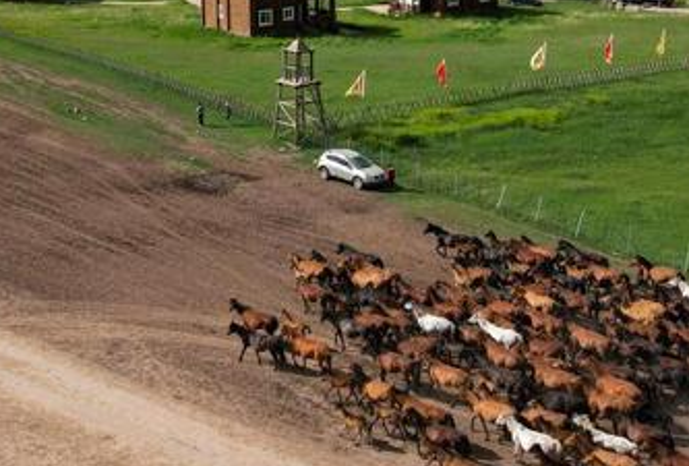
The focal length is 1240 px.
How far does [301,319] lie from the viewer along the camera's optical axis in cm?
3733

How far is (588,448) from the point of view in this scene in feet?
92.9

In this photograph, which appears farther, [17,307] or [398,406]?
[17,307]

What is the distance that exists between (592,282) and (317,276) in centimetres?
857

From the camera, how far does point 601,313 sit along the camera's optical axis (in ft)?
122

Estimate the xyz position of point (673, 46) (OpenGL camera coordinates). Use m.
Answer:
(20.89, 11.78, -77.26)

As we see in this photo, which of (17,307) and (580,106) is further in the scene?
(580,106)

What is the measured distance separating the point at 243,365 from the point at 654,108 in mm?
34296

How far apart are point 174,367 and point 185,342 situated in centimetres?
170

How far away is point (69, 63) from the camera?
72649 mm

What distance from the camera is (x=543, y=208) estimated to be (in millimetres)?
47913

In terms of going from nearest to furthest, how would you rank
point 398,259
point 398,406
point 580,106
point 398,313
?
point 398,406, point 398,313, point 398,259, point 580,106

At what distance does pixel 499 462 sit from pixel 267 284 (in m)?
13.0

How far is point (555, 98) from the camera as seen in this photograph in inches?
2477

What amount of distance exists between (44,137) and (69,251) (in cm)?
1571

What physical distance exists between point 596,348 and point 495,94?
101 ft

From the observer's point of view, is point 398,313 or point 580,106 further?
point 580,106

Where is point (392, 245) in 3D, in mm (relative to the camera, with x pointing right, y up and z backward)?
(1692, -428, -44035)

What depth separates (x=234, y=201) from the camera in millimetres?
47809

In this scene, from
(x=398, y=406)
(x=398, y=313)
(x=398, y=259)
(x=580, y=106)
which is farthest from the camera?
(x=580, y=106)

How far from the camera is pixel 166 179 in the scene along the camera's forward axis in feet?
166

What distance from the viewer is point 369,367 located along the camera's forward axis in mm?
34434

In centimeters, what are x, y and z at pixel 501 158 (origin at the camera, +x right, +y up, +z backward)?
(692, 327, -5429)
